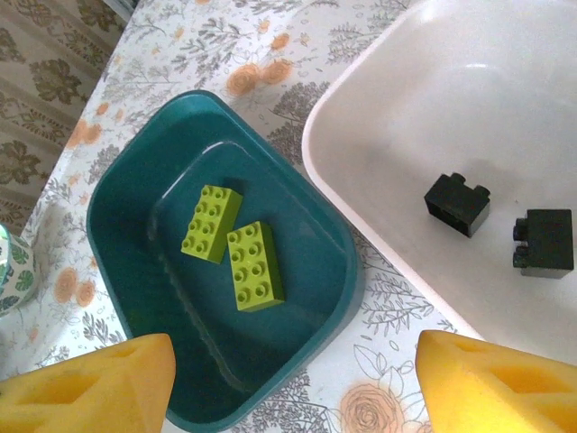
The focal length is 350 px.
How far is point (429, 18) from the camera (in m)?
0.229
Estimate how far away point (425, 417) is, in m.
0.209
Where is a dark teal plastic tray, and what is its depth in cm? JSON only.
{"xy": [117, 180], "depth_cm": 32.2}
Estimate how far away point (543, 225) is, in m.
0.183
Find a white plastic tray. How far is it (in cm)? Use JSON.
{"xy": [433, 90], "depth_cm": 26.6}
